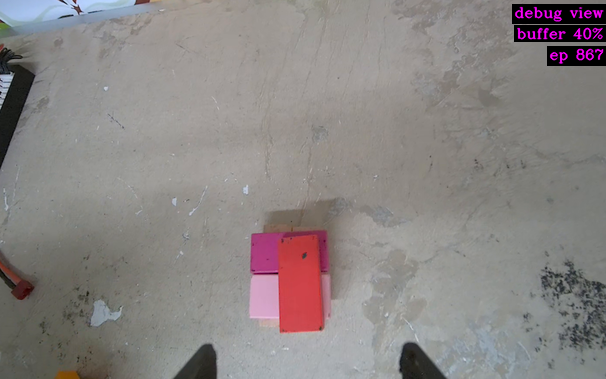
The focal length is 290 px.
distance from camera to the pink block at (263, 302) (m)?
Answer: 0.217 m or so.
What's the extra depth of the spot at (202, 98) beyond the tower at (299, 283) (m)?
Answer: Estimated 0.112 m.
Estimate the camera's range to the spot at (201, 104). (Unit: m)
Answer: 0.313 m or so.
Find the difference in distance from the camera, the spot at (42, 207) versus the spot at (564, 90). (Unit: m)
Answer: 0.050 m.
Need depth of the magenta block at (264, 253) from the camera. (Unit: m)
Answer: Around 0.228 m.
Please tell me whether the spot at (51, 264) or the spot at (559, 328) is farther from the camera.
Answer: The spot at (51, 264) is farther.
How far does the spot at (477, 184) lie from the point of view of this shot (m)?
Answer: Close to 0.246 m.
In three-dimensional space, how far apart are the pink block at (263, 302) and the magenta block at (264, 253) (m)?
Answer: Straight line: 0.034 m.
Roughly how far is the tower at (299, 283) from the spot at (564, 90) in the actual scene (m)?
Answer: Close to 0.279 m.
